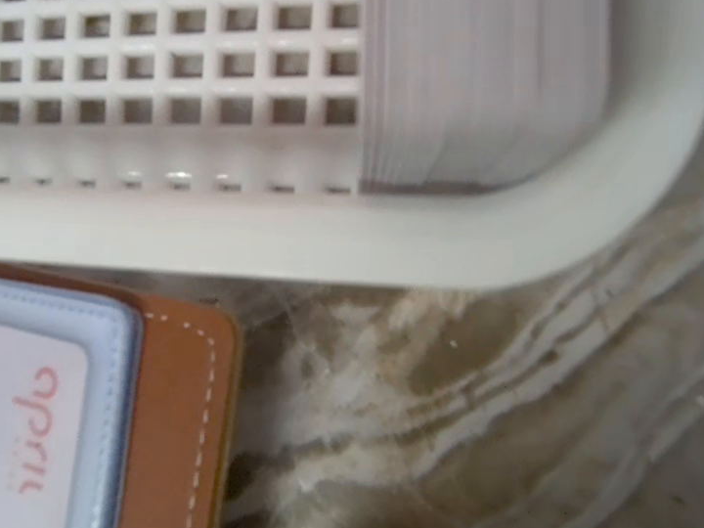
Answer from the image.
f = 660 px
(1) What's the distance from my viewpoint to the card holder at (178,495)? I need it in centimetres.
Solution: 10 cm.
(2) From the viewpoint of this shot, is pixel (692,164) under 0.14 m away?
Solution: Yes.
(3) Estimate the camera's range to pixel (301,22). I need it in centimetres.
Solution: 11 cm.
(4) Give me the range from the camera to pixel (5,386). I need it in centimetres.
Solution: 10 cm.
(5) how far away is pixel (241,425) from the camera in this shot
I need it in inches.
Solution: 4 in.
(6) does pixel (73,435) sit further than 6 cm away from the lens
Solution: Yes.
